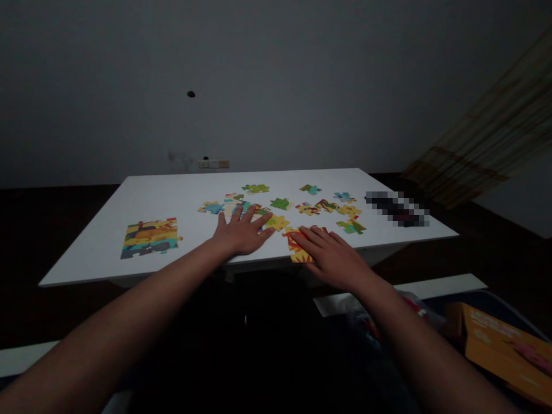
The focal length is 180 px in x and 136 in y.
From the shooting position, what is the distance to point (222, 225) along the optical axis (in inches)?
16.21

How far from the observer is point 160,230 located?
0.391 m

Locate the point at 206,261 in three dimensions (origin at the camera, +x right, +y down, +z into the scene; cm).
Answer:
(-10.8, 11.2, 26.9)

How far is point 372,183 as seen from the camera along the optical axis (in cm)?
69.1

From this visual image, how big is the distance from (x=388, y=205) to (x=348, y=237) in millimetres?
233

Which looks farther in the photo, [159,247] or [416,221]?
[416,221]

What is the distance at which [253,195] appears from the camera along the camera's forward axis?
21.23 inches

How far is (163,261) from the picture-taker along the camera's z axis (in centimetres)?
33.1

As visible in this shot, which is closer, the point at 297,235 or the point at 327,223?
the point at 297,235

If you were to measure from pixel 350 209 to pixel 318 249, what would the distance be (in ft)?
0.756

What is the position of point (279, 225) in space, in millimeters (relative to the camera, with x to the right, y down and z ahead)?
(6, 60, 446)

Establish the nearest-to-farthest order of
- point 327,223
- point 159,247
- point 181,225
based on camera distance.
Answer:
point 159,247, point 181,225, point 327,223

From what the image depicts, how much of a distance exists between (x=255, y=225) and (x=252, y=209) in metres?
0.075

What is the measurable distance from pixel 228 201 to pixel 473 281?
919 mm

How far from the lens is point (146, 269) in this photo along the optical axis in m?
0.312

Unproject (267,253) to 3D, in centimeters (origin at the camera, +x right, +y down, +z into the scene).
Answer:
(-1.9, 12.7, 36.9)

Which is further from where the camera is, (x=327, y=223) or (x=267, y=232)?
(x=327, y=223)

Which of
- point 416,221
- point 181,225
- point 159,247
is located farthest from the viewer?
point 416,221

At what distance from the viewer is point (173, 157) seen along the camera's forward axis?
4.413 feet

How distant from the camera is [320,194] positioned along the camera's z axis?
58.0cm

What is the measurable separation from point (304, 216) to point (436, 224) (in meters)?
0.357

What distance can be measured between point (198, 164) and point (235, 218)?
1225mm

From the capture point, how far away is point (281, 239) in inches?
16.12
